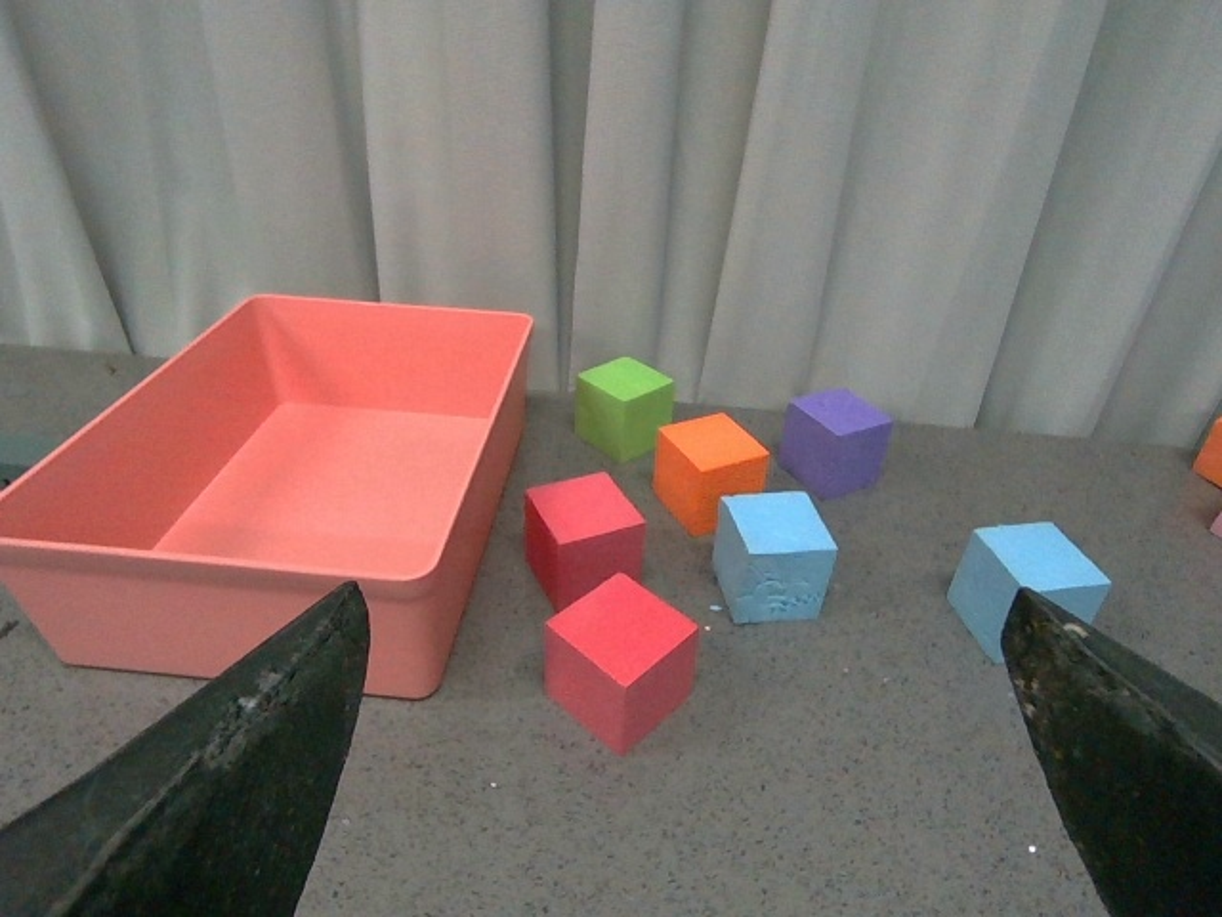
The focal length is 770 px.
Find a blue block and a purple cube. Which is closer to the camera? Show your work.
Blue block: pixel (1033, 554), depth ≈ 47.1 cm
Purple cube: pixel (833, 440), depth ≈ 58.4 cm
Depths: 47.1 < 58.4
Closer: blue block
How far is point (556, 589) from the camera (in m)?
0.48
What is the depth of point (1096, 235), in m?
0.62
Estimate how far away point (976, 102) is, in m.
0.56
